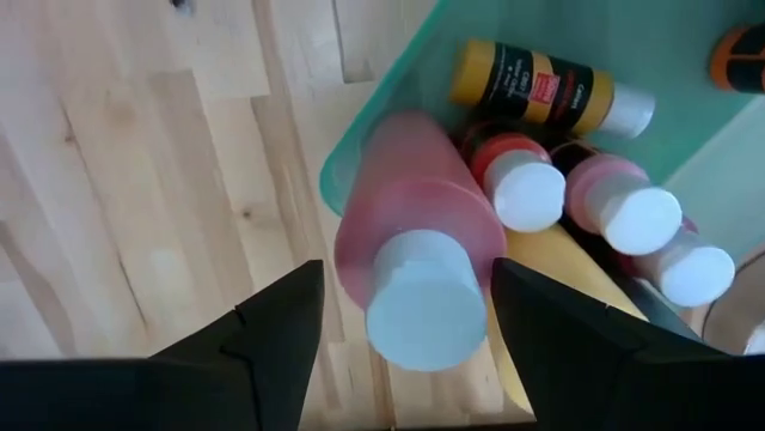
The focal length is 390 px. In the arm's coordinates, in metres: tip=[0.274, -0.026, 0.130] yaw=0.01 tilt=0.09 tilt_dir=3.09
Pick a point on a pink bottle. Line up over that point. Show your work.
Pink bottle: at (412, 256)
Spot straight below the gripper: (418, 279)
Offset right in the picture ≈ -0.002 m
Offset up in the picture ≈ 0.016 m
Picture right, in the arm's axes = (cos(yaw), sin(yaw)) = (cos(0.01), sin(0.01)) = (1.000, 0.010)
Picture up, in the arm's axes = (-sin(yaw), cos(yaw)) = (-0.010, 1.000)
Move = offset right × picture right + offset up × picture up = -0.002 × (1.000, 0.010) + 0.016 × (-0.010, 1.000) = (-0.002, 0.016) m
New position = tip + move = (0.274, -0.026) + (-0.002, 0.016) = (0.272, -0.010) m
Length of the move = √((-0.002)² + 0.016²) = 0.016 m
Lined up already (within 0.02 m)? 0.016 < 0.02, so yes
